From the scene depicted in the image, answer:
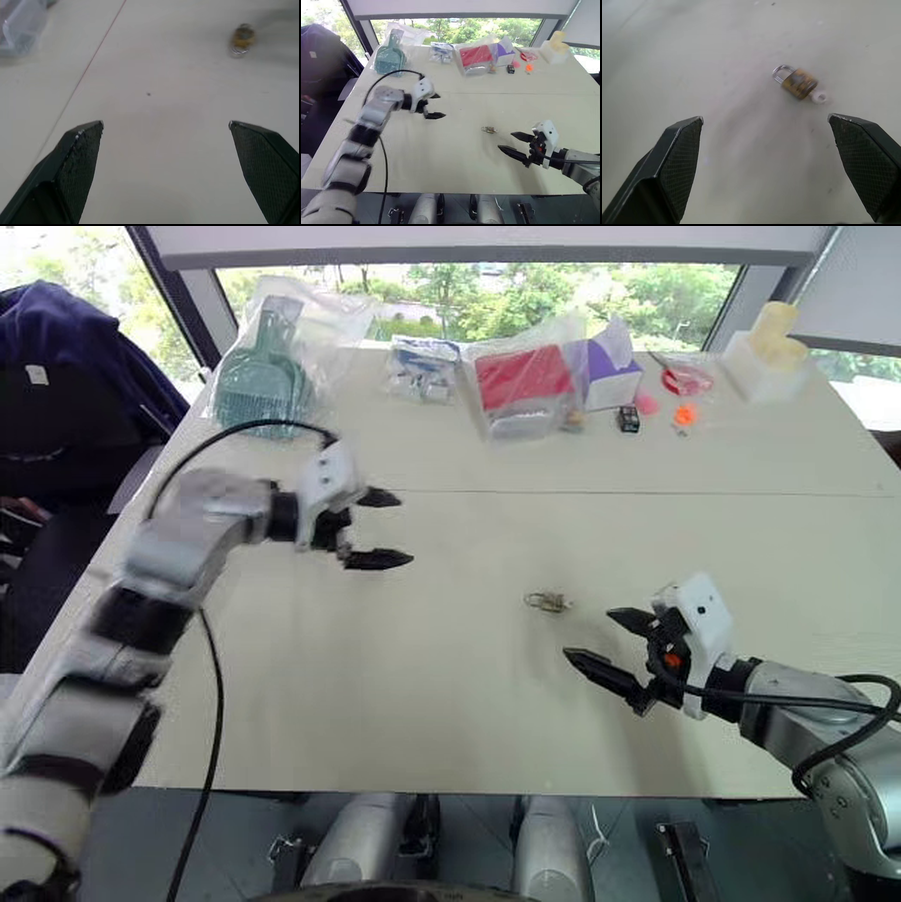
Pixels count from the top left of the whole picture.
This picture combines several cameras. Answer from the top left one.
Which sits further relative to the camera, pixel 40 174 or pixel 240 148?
pixel 240 148

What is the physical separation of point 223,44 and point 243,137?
0.636 ft

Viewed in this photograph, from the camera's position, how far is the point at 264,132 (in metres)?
0.08

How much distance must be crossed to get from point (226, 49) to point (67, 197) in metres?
0.25

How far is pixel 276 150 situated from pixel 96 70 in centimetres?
24.3

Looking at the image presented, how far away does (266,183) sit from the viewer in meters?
0.07

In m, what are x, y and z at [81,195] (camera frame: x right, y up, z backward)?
(-0.026, -0.032, -0.070)

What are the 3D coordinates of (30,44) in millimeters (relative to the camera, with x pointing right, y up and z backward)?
(-201, 115, -306)

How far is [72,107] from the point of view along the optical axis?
22.9 centimetres

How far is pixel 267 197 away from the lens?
6.9 cm

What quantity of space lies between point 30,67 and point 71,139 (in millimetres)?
273

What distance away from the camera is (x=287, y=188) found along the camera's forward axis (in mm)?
60

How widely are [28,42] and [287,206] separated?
1.239 ft

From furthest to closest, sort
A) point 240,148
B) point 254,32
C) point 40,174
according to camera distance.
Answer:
1. point 254,32
2. point 240,148
3. point 40,174

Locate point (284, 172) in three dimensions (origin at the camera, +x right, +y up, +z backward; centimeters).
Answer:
(4.6, -2.0, -6.2)

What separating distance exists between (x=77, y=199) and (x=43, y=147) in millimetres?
162

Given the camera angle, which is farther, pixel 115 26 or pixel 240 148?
pixel 115 26

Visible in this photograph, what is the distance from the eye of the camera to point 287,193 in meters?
0.06

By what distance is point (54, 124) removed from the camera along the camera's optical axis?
218mm

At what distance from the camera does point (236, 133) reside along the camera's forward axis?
9.7 centimetres

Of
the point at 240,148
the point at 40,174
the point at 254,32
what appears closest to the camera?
the point at 40,174

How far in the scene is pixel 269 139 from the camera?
0.07 m
